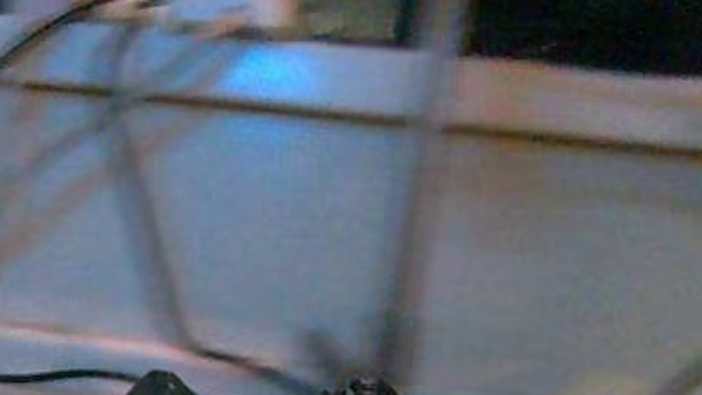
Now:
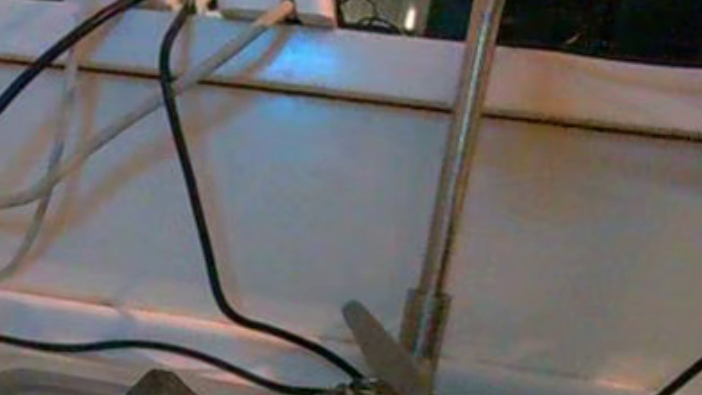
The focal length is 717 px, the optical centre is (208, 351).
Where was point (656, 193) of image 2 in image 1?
[628, 207]
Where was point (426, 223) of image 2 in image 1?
[392, 242]
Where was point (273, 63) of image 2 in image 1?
[228, 77]
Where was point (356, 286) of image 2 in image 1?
[322, 313]
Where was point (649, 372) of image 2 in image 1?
[626, 393]
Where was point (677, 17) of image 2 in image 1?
[642, 28]
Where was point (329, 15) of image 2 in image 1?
[289, 26]
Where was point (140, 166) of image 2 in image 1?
[91, 186]
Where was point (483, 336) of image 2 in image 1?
[455, 359]
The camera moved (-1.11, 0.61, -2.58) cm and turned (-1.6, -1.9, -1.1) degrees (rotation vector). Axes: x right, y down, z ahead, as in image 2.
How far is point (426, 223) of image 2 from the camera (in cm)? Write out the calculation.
In image 1: (392, 242)
Lens distortion: small
Corrected for the turn = (392, 242) rotated by (1.6, 1.9, 1.1) degrees = (421, 224)
Disparity in x = 421 - 426 = -5 px, too small to triangulate
Depth by eye ≈ 43.9 cm
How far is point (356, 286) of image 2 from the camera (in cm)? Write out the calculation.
In image 1: (322, 313)
Lens distortion: small
Corrected for the turn = (322, 313) rotated by (1.6, 1.9, 1.1) degrees = (348, 295)
Disparity in y = 295 - 286 = 9 px, too small to triangulate
Depth by eye ≈ 45.8 cm
